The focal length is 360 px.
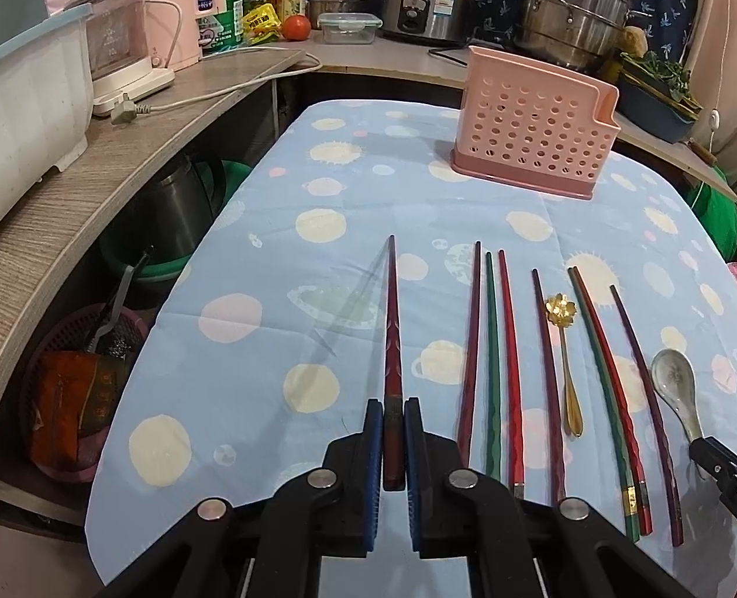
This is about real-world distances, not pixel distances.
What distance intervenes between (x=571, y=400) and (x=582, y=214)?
0.812 feet

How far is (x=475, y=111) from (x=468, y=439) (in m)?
0.320

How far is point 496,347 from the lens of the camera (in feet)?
0.787

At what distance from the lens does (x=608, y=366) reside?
0.228 meters

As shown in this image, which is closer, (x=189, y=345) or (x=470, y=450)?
(x=470, y=450)

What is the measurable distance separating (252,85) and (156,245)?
0.293 m

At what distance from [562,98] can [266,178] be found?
32.9 centimetres

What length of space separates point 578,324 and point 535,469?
13.1cm

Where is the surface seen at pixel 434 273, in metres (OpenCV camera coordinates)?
(0.053, -0.021, 0.285)

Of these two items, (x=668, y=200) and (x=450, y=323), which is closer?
(x=450, y=323)

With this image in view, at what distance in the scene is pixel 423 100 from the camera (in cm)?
60.8

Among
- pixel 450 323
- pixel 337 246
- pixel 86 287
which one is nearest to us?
pixel 450 323

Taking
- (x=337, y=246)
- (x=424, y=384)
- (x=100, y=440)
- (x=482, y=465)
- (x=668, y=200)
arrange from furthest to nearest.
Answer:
(x=668, y=200)
(x=100, y=440)
(x=337, y=246)
(x=424, y=384)
(x=482, y=465)

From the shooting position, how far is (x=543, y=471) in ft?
0.603

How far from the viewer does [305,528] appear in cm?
5.5

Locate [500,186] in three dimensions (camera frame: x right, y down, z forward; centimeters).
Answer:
(14.9, -13.0, 37.8)

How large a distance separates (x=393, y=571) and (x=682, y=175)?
1.067 m

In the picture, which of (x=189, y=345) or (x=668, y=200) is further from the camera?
(x=668, y=200)

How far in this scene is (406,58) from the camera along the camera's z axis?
2.061 feet

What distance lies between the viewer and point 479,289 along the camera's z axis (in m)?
0.276

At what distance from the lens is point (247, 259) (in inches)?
11.34

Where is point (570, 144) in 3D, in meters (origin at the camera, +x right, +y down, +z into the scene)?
(0.222, -0.177, 0.331)

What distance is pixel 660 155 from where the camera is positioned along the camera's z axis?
0.535m
